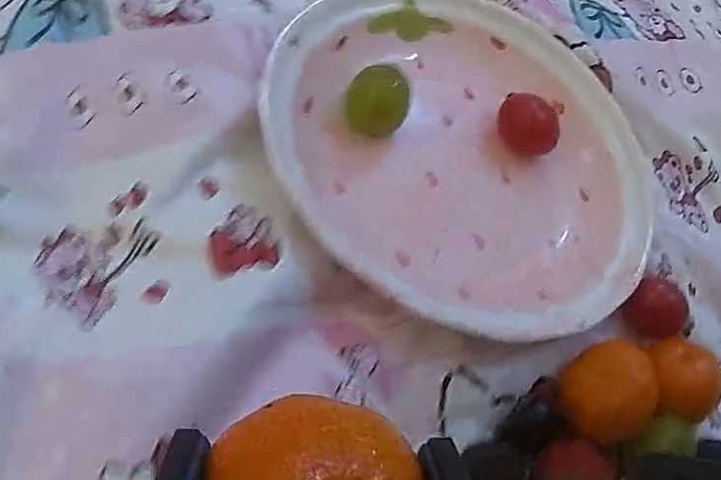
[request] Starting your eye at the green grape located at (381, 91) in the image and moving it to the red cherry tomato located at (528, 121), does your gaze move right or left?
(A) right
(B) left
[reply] A
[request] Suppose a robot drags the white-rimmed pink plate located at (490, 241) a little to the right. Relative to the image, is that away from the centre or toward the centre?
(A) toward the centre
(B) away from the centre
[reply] B
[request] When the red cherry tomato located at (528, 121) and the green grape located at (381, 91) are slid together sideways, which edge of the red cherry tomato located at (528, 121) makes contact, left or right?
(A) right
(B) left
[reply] B
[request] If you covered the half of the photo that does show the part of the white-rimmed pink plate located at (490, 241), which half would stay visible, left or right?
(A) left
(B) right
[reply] A
